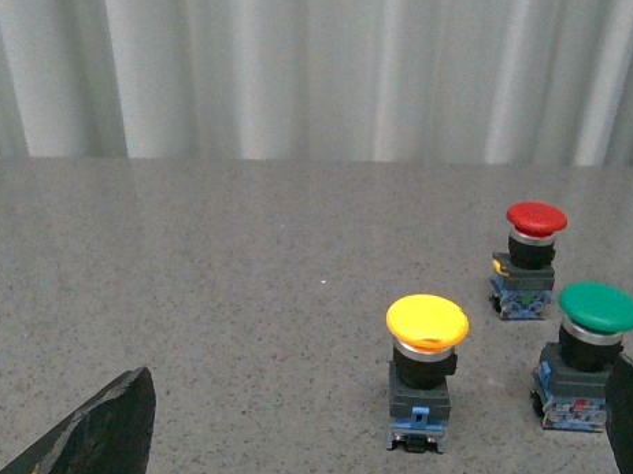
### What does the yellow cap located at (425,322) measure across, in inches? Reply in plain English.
The real-world width of the yellow cap located at (425,322) is close to 1.5 in.

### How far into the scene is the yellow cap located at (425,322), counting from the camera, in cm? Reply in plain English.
Measured from the camera, the yellow cap located at (425,322) is 25.4 cm away.

